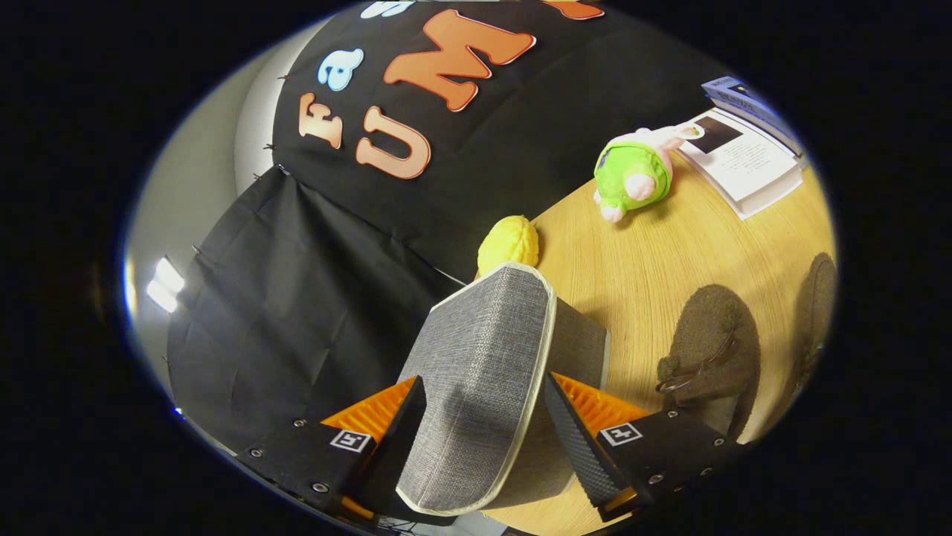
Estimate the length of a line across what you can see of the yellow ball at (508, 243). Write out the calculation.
Physical span ≈ 12.6 cm
Opposite edges: (479, 248), (538, 238)
Apparent span = √((538 − 479)² + (248 − 238)²) = 60 px
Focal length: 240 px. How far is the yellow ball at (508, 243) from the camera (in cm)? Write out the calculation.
Depth = focal length × physical span / apparent span = 240 × 12.6 / 60 = 50.4 cm
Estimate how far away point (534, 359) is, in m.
0.164
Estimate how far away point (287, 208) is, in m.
0.896
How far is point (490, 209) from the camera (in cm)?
78.1
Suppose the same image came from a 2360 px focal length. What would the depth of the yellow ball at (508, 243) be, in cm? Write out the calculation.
Depth = focal length × physical span / apparent span = 2360 × 12.6 / 60 = 495.6 cm
